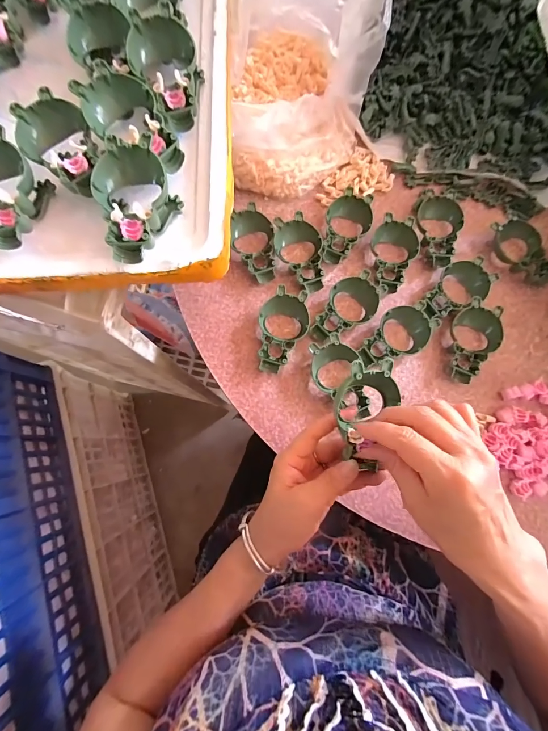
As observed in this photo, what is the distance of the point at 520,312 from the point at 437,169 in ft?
0.765

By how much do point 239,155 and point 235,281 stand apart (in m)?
0.159

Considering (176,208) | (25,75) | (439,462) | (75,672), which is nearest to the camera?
(439,462)

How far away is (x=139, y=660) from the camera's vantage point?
0.303 m

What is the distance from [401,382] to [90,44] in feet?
1.564

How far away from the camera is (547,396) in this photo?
1.269 ft

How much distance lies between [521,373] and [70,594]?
2.670 feet

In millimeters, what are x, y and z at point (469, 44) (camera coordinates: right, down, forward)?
(272, -447, 446)

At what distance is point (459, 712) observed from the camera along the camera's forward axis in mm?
203

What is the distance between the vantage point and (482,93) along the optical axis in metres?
0.457

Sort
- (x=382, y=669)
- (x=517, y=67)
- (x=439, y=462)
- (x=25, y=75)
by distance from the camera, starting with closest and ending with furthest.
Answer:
(x=439, y=462), (x=382, y=669), (x=25, y=75), (x=517, y=67)

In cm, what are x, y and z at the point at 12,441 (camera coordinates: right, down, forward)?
(-44.5, 12.9, 54.5)

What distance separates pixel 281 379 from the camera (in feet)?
1.273

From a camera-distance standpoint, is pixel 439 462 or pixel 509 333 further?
pixel 509 333

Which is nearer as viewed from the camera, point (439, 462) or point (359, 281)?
point (439, 462)

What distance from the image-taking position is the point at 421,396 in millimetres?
391

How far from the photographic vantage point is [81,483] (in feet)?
2.218

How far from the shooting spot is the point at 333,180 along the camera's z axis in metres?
0.448

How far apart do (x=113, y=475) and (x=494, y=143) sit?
3.436ft

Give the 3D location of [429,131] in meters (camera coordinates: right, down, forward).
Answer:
(0.227, -0.343, 0.468)

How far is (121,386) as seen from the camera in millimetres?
1174

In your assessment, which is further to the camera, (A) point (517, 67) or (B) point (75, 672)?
(B) point (75, 672)

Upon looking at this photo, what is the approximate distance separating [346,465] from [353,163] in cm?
41.2
